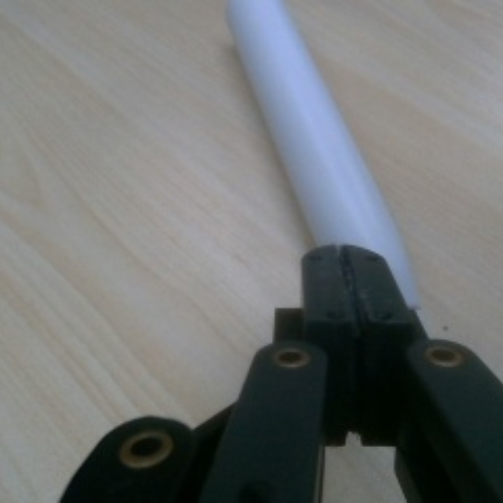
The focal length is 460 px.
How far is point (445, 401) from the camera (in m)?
0.061
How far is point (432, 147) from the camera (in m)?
0.177
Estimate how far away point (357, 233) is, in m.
0.126
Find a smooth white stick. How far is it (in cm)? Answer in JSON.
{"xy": [332, 183], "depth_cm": 13.7}
